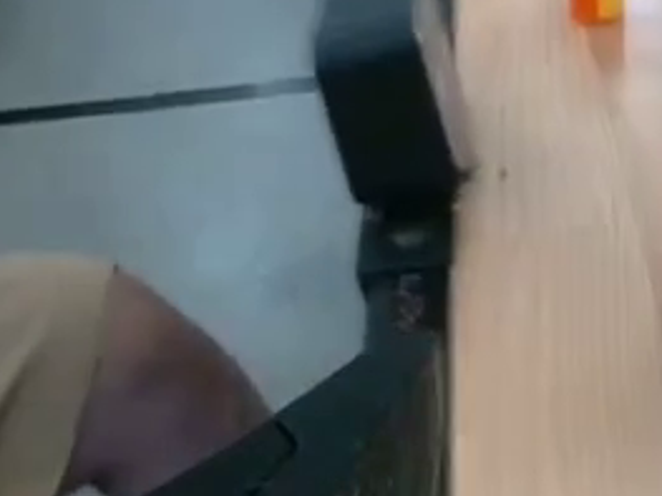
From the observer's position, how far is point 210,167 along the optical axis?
5.926 ft

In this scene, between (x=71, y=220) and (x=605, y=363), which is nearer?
(x=605, y=363)

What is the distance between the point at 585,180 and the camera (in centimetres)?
20.5

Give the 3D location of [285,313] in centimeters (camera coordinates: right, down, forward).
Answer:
(-6.7, 10.8, 142.8)

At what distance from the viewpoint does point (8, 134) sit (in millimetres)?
2097

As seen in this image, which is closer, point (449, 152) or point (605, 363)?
point (605, 363)

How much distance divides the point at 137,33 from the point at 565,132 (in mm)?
2292

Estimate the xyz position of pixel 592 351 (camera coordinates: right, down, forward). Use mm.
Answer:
(54, 22, 165)

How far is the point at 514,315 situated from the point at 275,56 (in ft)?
6.56

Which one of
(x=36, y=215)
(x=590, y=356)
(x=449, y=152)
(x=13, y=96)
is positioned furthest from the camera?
(x=13, y=96)

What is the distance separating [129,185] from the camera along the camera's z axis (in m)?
1.83

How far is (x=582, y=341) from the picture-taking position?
0.550 ft

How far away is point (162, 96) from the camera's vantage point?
207.4 centimetres

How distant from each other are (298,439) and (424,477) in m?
0.02

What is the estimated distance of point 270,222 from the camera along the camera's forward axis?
1.61 meters

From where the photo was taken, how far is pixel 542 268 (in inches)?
7.33

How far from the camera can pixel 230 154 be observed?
1822 mm

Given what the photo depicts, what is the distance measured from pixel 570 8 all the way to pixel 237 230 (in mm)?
1374

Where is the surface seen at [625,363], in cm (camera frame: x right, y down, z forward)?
(6.0, 2.4, 16.0)

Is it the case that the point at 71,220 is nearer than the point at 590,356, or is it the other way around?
the point at 590,356

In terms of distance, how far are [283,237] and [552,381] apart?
4.655 feet

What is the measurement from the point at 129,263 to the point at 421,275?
1.48 meters

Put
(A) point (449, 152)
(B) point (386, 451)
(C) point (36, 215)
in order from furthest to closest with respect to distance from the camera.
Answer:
(C) point (36, 215), (A) point (449, 152), (B) point (386, 451)
